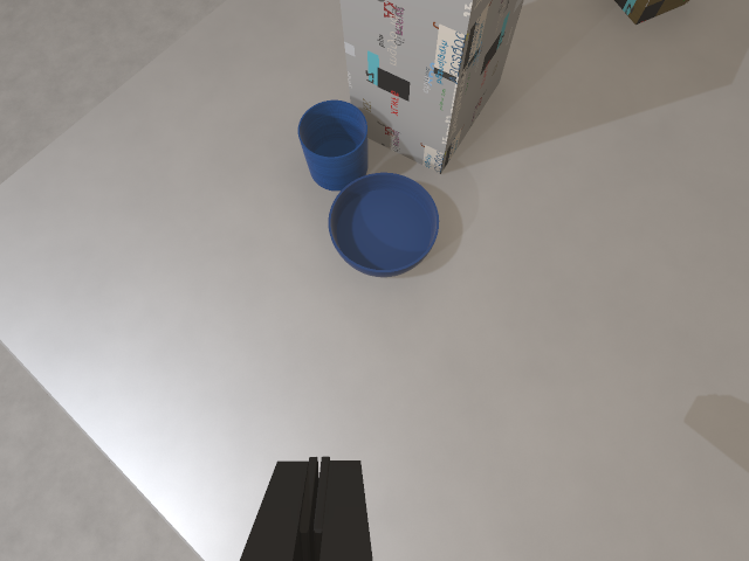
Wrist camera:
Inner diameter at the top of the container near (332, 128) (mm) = 45 mm
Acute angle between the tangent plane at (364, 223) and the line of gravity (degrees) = 90 degrees
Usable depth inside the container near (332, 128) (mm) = 43 mm
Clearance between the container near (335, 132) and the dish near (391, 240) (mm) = 6 mm
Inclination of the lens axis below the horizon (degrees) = 70 degrees
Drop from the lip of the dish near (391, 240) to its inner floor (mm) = 16 mm
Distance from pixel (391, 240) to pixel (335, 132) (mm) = 96 mm
